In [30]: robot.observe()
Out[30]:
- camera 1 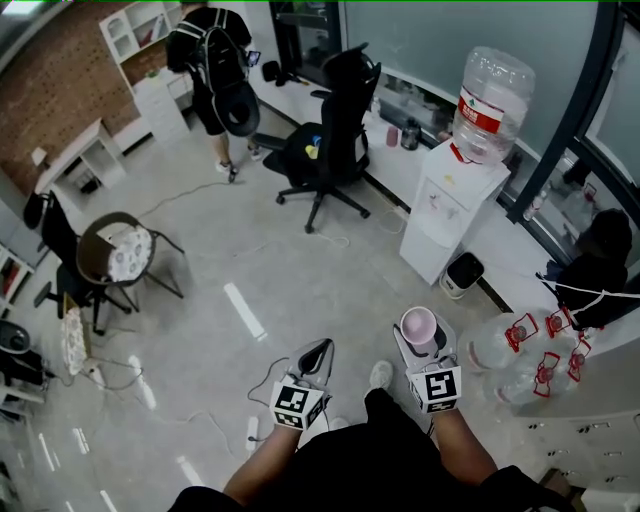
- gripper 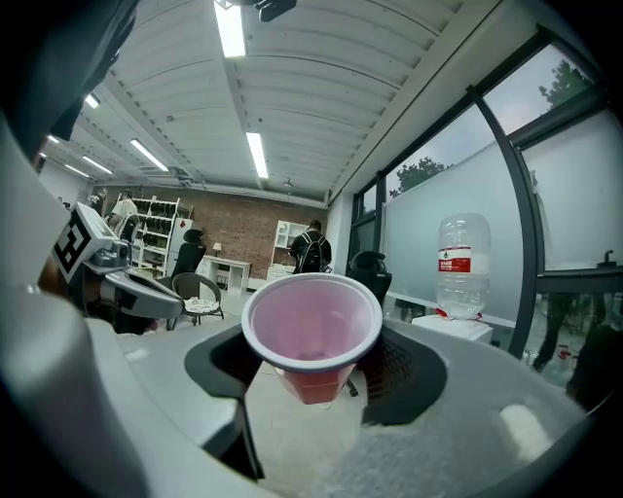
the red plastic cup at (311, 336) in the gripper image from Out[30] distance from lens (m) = 0.1
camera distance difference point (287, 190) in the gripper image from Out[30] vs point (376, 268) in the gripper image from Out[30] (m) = 2.6
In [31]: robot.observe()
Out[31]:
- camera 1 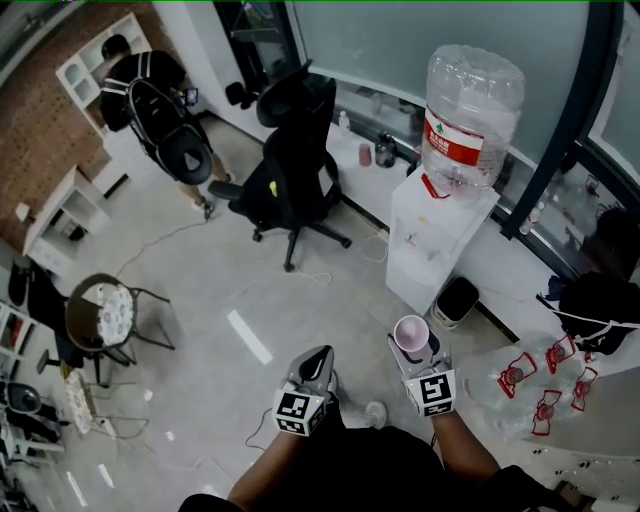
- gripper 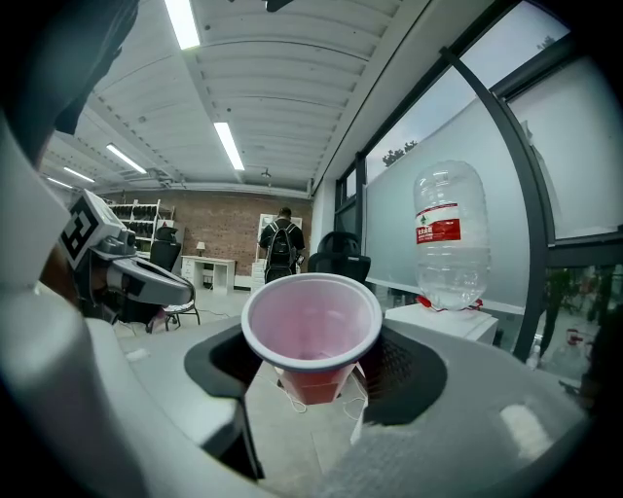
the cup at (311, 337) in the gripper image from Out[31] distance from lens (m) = 0.1
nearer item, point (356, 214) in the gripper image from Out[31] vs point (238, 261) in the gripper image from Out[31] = point (356, 214) in the gripper image from Out[31]
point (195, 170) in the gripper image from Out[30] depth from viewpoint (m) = 2.8
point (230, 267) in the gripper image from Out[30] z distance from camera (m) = 3.0
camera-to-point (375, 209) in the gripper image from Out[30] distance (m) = 2.1
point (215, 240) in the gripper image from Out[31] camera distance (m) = 3.2
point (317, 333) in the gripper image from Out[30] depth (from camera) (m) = 0.1
